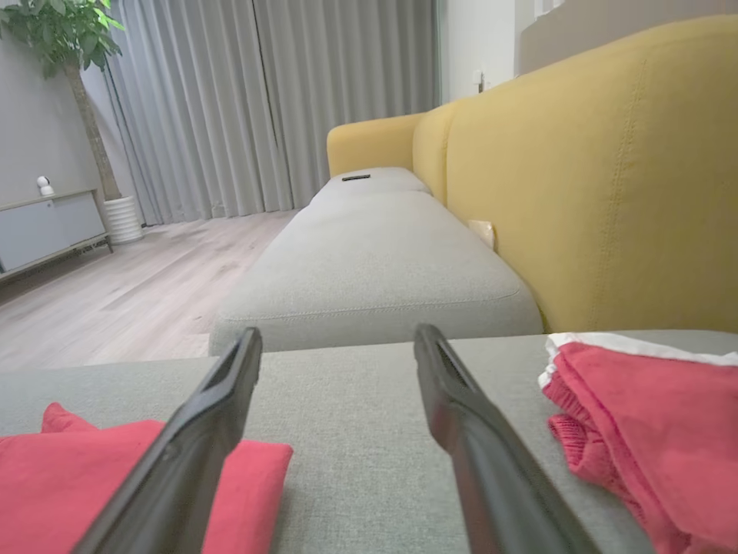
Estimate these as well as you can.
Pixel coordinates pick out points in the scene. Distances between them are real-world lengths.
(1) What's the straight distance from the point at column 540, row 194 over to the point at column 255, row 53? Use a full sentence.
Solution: A straight line from the point at column 540, row 194 to the point at column 255, row 53 would be 3.523m long.
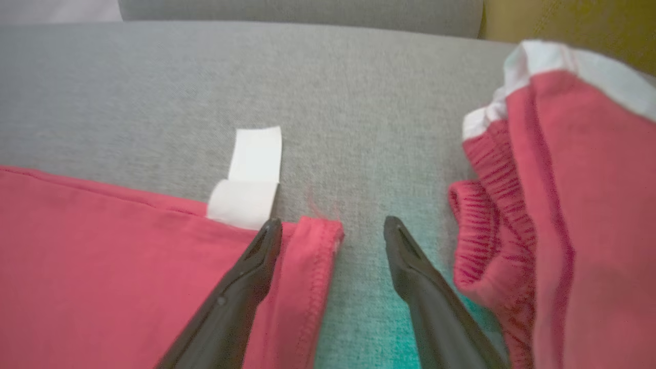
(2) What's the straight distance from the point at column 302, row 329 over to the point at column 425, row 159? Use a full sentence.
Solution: A straight line from the point at column 302, row 329 to the point at column 425, row 159 would be 0.104m long.
